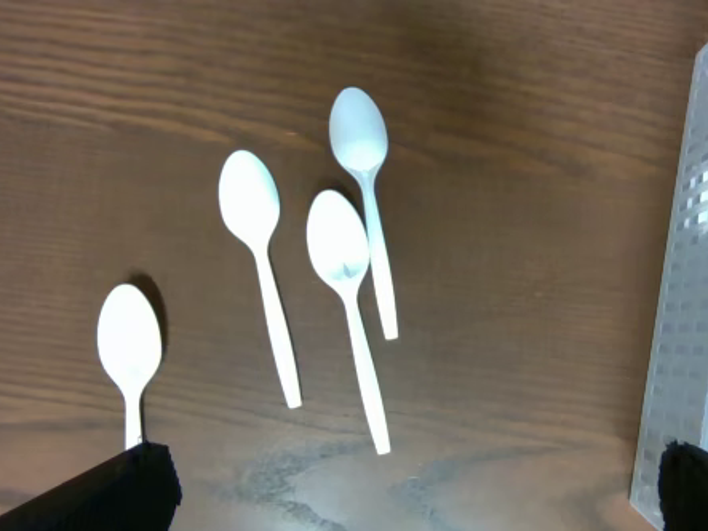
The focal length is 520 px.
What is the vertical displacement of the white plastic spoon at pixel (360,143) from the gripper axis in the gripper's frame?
Up by 0.009 meters
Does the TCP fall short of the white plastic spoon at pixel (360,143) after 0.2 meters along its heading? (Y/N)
Y
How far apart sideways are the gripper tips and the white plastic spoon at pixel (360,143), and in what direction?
Left by 0.033 meters
